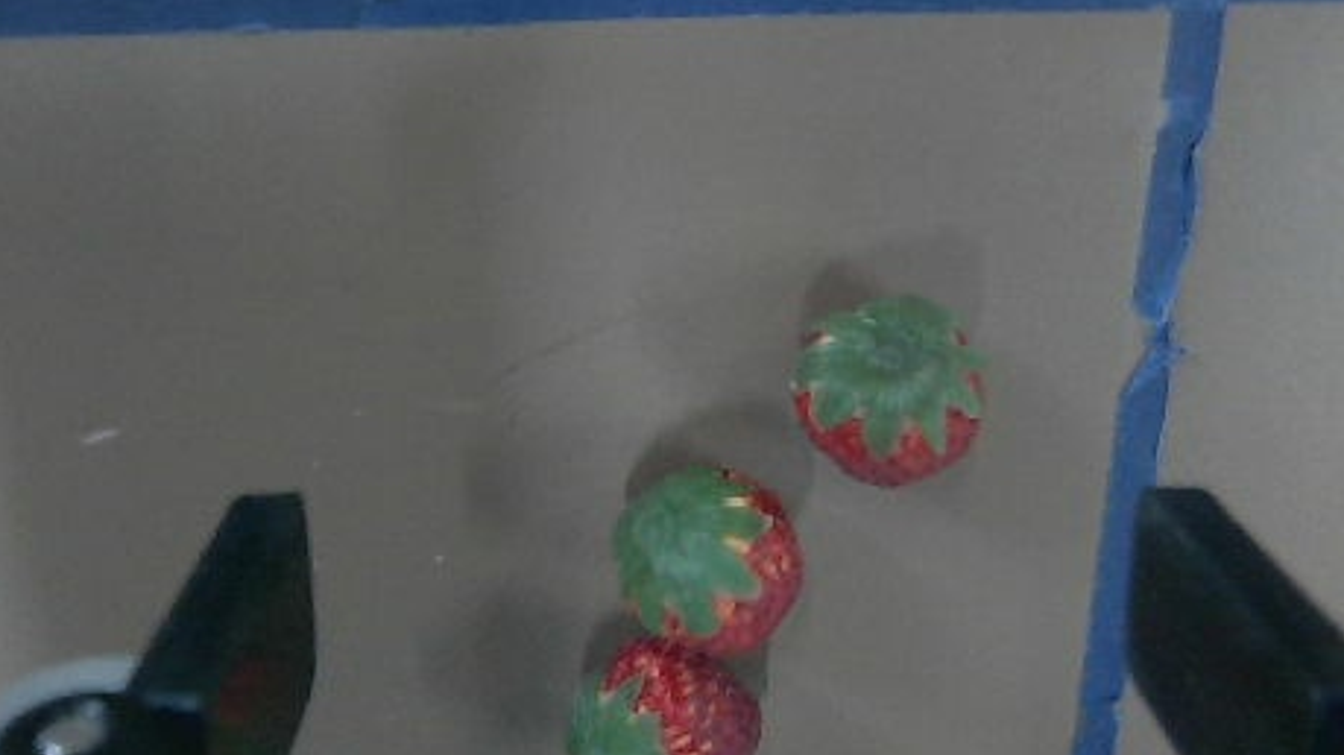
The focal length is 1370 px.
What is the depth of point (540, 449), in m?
0.243
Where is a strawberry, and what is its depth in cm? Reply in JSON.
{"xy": [891, 393], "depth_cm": 21.9}
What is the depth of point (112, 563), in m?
0.237
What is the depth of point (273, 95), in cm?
21.7
